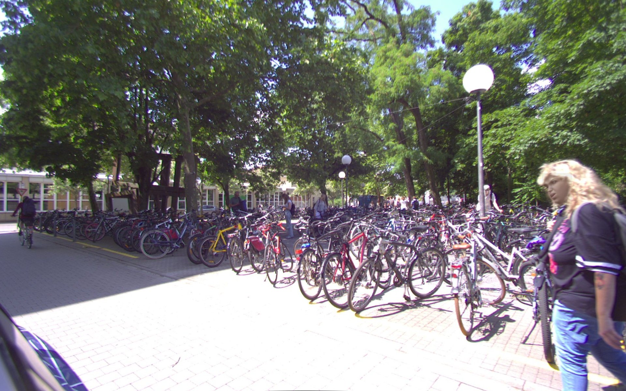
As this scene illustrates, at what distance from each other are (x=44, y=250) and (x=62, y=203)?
31.7 meters

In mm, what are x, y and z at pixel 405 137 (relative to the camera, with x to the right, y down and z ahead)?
(9174, -5280, 30728)

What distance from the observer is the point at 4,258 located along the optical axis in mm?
9387

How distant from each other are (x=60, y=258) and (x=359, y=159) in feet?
113

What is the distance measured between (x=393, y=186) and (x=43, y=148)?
4339 cm

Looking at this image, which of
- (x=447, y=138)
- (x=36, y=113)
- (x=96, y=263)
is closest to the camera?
(x=96, y=263)

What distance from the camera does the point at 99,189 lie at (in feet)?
118

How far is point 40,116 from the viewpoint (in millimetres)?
14481

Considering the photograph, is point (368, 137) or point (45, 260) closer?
point (45, 260)

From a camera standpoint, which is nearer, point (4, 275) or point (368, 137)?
point (4, 275)

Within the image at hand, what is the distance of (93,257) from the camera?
9.04 metres

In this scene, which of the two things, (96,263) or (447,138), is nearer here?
(96,263)

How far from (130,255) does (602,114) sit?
58.5ft

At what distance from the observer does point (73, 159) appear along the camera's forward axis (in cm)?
1314

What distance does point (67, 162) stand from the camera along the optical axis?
1285 cm

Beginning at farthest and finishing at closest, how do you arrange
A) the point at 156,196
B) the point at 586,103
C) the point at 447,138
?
1. the point at 447,138
2. the point at 156,196
3. the point at 586,103

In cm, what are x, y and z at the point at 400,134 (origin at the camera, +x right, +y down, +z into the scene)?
(859, -545, 3014)

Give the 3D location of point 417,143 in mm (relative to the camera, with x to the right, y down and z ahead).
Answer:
(9062, -4122, 27006)

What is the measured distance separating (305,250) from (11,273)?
273 inches

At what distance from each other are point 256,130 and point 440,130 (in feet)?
56.5

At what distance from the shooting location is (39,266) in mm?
7973

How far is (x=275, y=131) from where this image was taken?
1747 cm

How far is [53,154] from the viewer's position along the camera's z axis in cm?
1286
